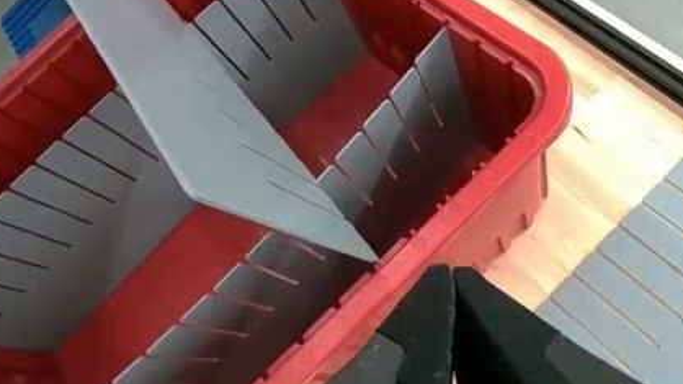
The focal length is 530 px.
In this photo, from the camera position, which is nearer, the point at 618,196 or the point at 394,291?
the point at 394,291

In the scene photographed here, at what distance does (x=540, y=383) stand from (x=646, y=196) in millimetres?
492

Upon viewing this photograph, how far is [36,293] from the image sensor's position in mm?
579

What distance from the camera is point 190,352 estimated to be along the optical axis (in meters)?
0.42

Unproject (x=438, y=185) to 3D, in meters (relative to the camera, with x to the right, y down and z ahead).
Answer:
(0.097, -0.006, 0.518)

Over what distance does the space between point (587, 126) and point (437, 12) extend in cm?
22.2

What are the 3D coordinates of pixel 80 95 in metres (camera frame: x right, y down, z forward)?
(-0.256, -0.096, 0.558)

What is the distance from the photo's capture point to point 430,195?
20.33 inches

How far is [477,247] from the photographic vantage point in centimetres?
42.0

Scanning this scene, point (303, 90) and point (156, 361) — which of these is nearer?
point (156, 361)

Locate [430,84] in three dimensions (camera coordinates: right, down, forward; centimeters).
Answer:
(7.2, -8.6, 41.8)

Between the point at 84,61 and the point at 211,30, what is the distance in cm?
12.9

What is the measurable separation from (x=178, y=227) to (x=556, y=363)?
0.62 meters

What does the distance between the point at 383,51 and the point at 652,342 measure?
0.39m

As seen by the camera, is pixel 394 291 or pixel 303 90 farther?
pixel 303 90

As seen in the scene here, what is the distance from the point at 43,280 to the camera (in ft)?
1.89

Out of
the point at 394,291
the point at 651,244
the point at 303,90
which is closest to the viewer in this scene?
the point at 394,291

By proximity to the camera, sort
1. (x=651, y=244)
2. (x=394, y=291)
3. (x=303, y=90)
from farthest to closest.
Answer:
1. (x=303, y=90)
2. (x=651, y=244)
3. (x=394, y=291)

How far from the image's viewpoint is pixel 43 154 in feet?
1.67

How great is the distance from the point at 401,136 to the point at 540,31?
273 millimetres

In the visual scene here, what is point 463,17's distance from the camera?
38.9 cm

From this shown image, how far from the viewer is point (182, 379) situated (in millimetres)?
432

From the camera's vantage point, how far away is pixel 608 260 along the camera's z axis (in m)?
0.46
